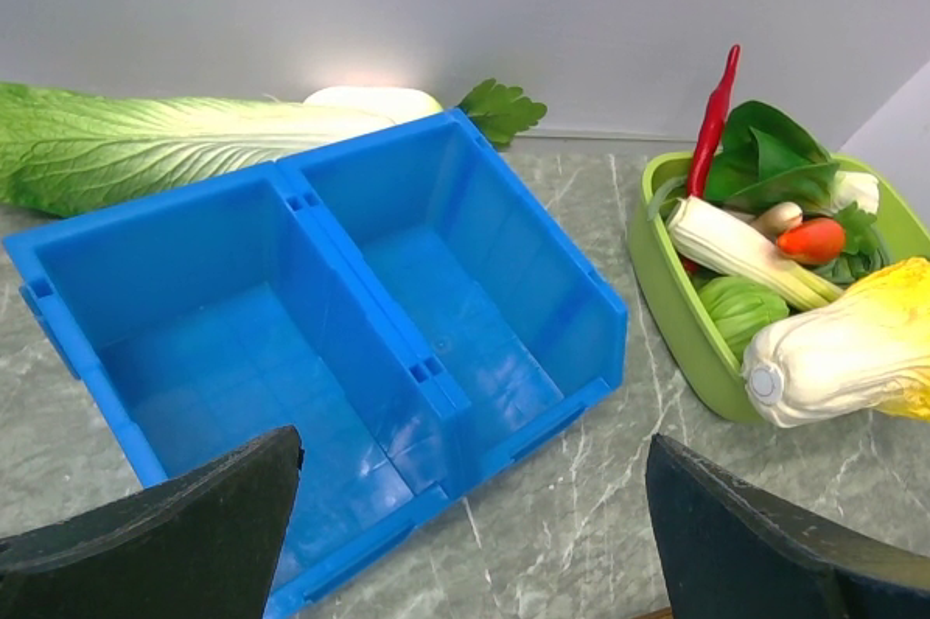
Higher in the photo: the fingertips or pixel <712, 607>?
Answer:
In the photo, the fingertips appear higher than pixel <712, 607>.
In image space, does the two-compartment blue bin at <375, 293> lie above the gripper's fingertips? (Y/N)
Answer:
Y.
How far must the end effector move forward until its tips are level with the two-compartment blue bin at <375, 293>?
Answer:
187mm more.
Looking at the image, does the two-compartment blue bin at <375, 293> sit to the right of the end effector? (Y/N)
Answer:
N.
